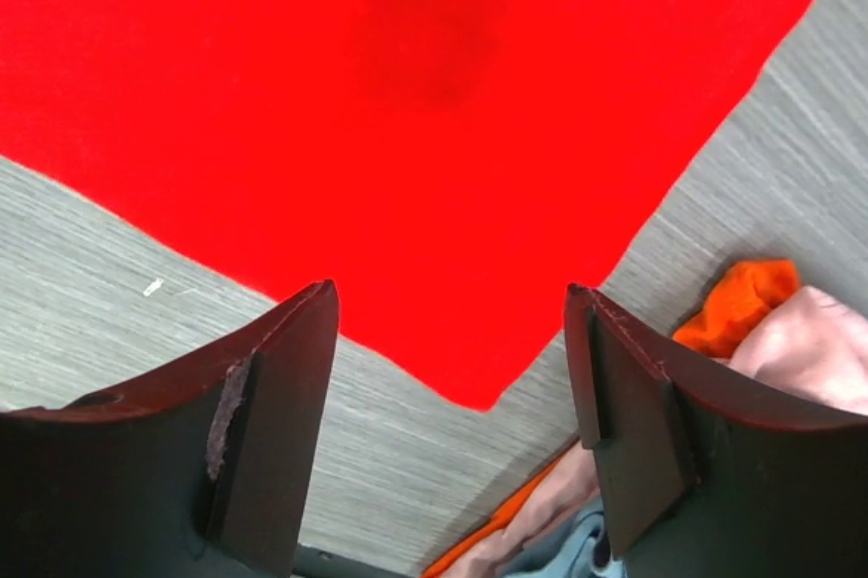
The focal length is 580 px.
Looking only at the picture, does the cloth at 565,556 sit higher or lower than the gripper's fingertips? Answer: Lower.
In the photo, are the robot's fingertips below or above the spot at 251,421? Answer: Above.
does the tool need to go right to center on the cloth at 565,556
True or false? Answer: True.
